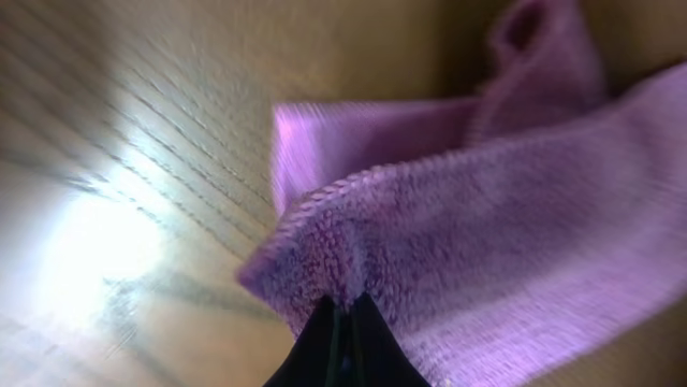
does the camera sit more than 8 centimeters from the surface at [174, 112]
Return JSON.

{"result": true}

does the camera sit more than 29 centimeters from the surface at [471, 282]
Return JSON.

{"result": false}

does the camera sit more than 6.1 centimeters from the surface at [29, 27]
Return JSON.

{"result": true}

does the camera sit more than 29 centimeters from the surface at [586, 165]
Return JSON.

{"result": false}

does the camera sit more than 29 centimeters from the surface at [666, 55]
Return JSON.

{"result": false}

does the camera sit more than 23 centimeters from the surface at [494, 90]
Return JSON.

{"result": false}

